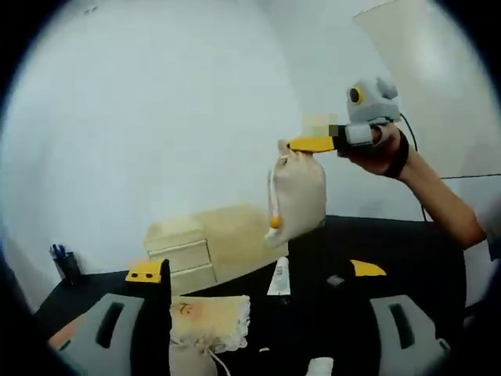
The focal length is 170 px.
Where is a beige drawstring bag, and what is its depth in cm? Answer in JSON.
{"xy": [296, 179], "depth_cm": 16.3}
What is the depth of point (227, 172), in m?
0.581
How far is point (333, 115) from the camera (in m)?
0.644
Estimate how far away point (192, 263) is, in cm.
30.7
